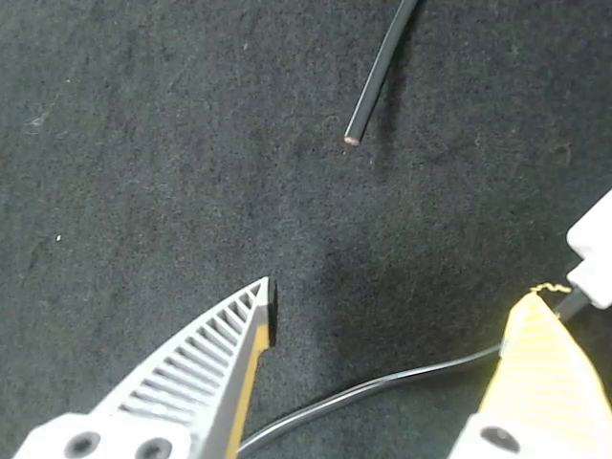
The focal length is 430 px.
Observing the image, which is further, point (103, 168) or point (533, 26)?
point (103, 168)

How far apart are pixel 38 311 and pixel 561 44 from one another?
206mm

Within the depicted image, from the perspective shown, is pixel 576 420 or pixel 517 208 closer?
pixel 576 420

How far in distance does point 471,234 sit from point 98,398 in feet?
0.47

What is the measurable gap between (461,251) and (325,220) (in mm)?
43

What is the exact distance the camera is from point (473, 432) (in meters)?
0.07

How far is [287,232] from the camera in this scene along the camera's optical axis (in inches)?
5.83

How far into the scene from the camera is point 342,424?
0.452ft

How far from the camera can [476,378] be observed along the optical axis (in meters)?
0.13

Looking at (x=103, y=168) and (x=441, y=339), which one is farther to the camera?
(x=103, y=168)

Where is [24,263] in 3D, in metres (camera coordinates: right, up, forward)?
(-0.110, -0.016, 0.177)

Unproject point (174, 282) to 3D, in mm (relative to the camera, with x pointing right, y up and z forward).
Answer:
(-44, -21, 158)

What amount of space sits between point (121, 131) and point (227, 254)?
0.07m

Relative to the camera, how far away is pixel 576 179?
12.7cm

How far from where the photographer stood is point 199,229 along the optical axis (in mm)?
157

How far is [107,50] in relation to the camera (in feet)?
0.57

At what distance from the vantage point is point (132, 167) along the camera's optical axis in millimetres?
167

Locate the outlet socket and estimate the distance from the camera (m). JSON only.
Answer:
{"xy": [598, 253], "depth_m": 0.113}

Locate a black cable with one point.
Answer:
[382, 384]
